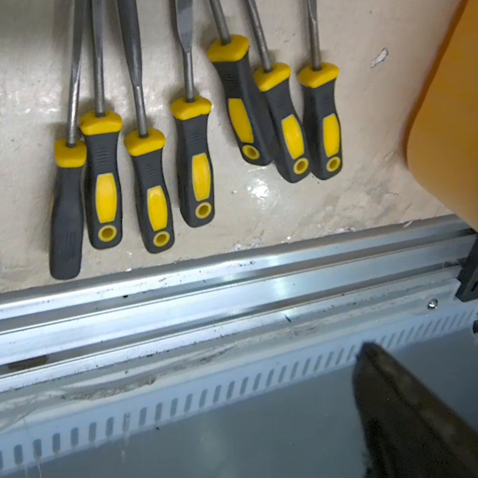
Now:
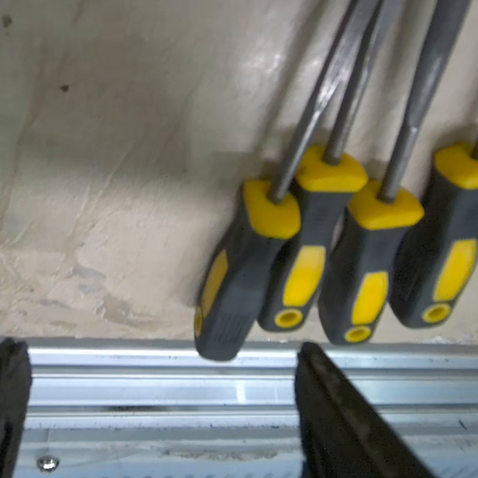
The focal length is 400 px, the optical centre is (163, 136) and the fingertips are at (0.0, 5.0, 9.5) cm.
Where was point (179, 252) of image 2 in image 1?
[26, 205]
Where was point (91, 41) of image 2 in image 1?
out of view
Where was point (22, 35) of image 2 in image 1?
out of view
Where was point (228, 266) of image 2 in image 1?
[53, 200]
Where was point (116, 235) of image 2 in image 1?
out of view
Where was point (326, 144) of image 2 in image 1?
[93, 105]
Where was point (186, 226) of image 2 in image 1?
[26, 183]
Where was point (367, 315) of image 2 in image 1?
[160, 221]
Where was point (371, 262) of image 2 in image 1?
[147, 180]
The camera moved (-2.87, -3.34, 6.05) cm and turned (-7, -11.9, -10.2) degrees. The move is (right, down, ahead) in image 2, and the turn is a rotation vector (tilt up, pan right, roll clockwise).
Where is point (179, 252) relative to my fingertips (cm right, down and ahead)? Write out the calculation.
In image 1: (26, 205)
Lens distortion: small
Without the rotation = (26, 205) rotated by (7, 11.9, 10.2) degrees = (109, 137)
Disparity in y = 137 - 252 = -115 px
Pixels from centre = 137 - 136 = 1 px
Depth = (focal length × move down - pixels from centre × move ahead) / disparity = (400 × (-3.34) - 1 × 6.05) / (-115) = (-1336 - 6.05) / (-115) = -1342.05 / (-115) = 11.7 cm
Right of the camera ≈ 0.5 cm
Down from the camera ≈ 3.2 cm
Offset = (right, down, depth) - fingertips = (0.5, 3.2, 11.7) - (0.0, 5.0, 9.5) = (0.5, -1.8, 2.2) cm
Between the fingers? no
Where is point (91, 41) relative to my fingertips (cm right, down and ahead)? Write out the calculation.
In image 1: out of view, so can't triangulate
Depth by eye ≈ 8.1 cm
Right of the camera = (x - centre x) × depth / focal length = (91 - 163) × 8.1 / 400 = -1.5 cm
Down from the camera = (y - centre y) × depth / focal length = (41 - 136) × 8.1 / 400 = -1.9 cm
Offset = (right, down, depth) - fingertips = (-1.5, -1.9, 8.1) - (0.0, 5.0, 9.5) = (-1.5, -6.9, -1.4) cm
Between the fingers? no
